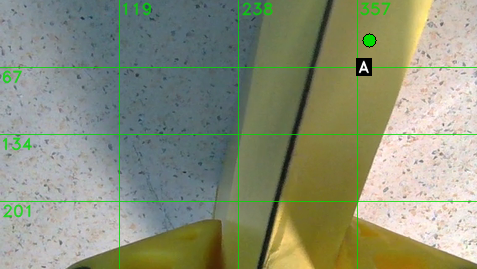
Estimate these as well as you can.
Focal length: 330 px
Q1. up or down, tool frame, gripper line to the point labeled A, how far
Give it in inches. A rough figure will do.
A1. Up by 2 inches.

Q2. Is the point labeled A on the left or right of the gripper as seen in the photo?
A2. Right.

